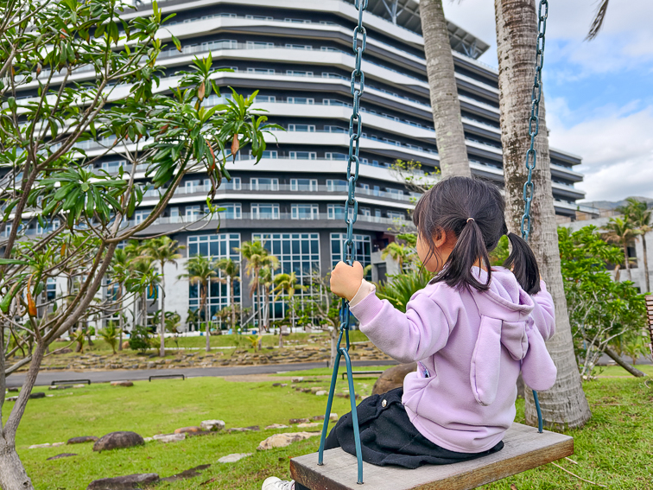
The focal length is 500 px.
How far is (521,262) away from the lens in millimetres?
2177

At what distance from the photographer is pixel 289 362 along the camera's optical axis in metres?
25.6

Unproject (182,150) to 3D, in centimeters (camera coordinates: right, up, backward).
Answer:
(-117, 77, -407)

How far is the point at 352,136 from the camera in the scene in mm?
2178

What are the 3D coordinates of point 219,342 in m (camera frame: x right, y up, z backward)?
(-6.98, -6.38, -32.75)

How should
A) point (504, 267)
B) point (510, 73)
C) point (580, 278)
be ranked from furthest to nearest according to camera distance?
point (580, 278) > point (510, 73) > point (504, 267)

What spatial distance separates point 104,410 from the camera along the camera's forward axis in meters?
11.5

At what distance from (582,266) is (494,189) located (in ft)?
20.5

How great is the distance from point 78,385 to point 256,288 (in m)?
19.8

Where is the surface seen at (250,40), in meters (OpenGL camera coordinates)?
(-6.81, 18.26, -44.55)

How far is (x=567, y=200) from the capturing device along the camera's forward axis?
68.1 meters

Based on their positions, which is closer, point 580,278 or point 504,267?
point 504,267

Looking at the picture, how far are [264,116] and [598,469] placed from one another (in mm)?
3762

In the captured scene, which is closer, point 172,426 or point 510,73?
point 510,73

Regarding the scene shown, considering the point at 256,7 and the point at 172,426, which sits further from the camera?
the point at 256,7

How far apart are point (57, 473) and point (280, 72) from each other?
41.9 metres

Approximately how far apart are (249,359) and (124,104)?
22414 millimetres

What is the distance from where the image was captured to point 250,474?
5.22 metres

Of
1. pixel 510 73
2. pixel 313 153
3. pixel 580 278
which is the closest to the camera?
pixel 510 73

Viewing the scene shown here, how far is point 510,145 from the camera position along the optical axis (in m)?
4.95

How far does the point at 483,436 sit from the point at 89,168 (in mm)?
3455

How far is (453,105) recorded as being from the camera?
22.1ft

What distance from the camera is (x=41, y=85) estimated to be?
184 inches
